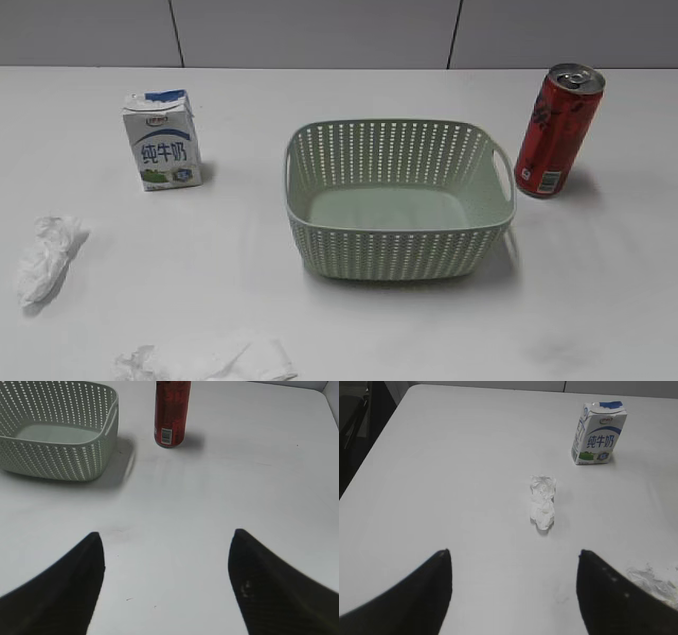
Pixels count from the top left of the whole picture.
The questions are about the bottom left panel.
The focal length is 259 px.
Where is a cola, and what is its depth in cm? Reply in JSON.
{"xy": [171, 414], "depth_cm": 41.2}
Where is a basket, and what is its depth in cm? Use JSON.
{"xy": [58, 432], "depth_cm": 47.5}
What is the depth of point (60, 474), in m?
0.376
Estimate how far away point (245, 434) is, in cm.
49.9
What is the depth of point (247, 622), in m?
0.103
